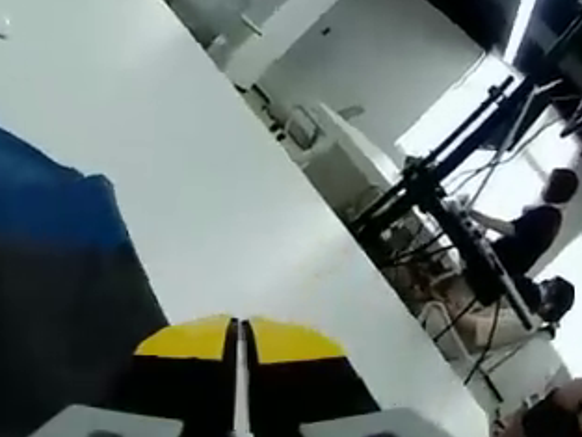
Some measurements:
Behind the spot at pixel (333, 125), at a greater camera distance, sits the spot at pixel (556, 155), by 1.99 meters.
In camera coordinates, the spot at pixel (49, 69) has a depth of 0.23 meters.
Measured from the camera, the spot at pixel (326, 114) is 2.06 meters away.
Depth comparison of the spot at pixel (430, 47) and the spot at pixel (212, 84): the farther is the spot at pixel (430, 47).
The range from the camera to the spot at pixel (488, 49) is 4.09 meters.
